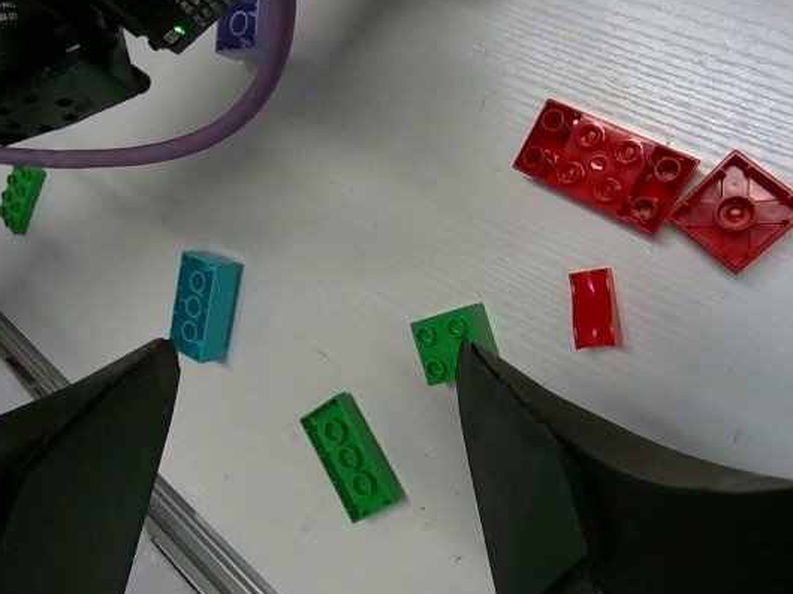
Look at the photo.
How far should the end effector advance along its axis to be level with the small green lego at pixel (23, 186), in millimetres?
Around 288 millimetres forward.
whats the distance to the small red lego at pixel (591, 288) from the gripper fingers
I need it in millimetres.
Roughly 148 millimetres.
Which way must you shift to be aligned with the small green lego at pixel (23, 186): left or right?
The small green lego at pixel (23, 186)? left.
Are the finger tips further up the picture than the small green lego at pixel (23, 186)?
No.
